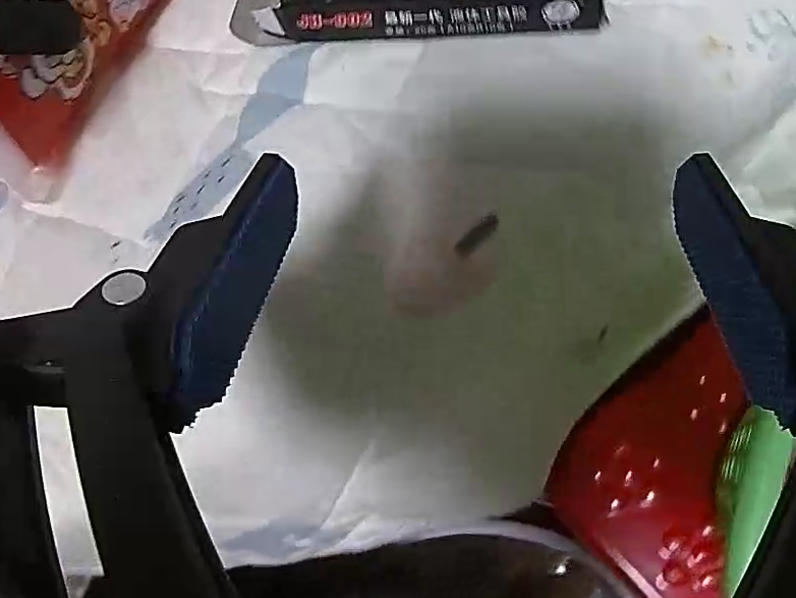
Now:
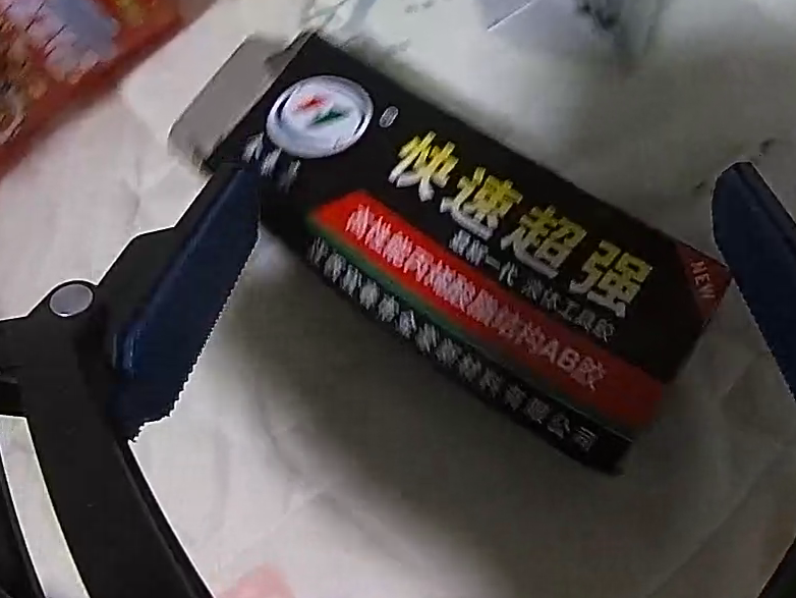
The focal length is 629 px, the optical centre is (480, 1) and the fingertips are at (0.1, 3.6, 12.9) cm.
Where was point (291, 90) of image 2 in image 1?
out of view
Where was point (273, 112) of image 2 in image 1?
out of view
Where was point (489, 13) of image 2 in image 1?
out of view
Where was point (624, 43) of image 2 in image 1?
out of view
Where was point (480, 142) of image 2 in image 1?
out of view
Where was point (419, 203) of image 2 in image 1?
out of view
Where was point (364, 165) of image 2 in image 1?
out of view
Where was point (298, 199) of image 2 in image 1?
out of view
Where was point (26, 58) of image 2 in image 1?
[97, 8]
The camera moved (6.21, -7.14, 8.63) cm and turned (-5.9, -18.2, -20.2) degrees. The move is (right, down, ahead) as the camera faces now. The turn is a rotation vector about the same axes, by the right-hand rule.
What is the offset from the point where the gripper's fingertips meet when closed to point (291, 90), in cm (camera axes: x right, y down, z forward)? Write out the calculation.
Match in image 1: out of view, so can't triangulate
Depth by eye ≈ 13.5 cm
Right of the camera ≈ -4.2 cm
Down from the camera ≈ 2.0 cm
Offset = (right, down, depth) − fingertips = (-4.2, 2.0, 13.5) − (0.1, 3.6, 12.9) = (-4.3, -1.6, 0.6) cm
If I closed now, would that point be between the fingertips? maybe
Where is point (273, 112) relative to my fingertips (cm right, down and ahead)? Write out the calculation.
Match in image 1: out of view, so can't triangulate
Depth by eye ≈ 13.2 cm
Right of the camera ≈ -4.6 cm
Down from the camera ≈ 2.4 cm
Offset = (right, down, depth) − fingertips = (-4.6, 2.4, 13.2) − (0.1, 3.6, 12.9) = (-4.7, -1.2, 0.3) cm
If I closed now, would that point be between the fingertips? maybe
